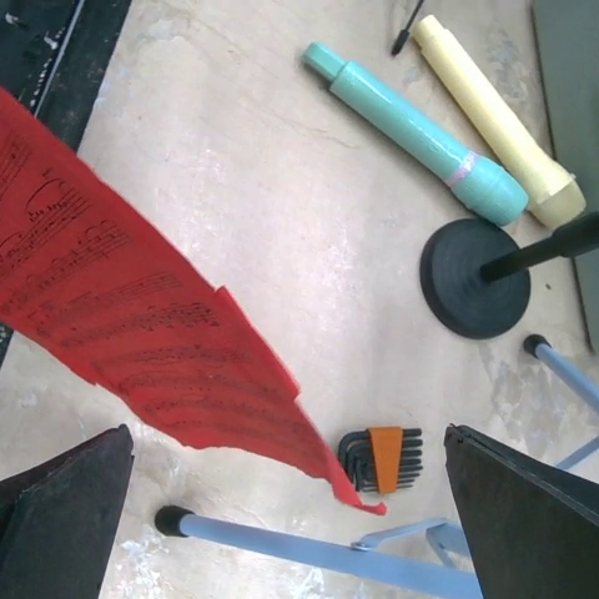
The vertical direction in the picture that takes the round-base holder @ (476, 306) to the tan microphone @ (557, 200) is up.
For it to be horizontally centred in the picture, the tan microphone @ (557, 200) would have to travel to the left.
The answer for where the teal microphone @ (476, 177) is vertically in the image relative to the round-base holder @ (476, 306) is up.
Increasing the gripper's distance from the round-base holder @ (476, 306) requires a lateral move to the left.
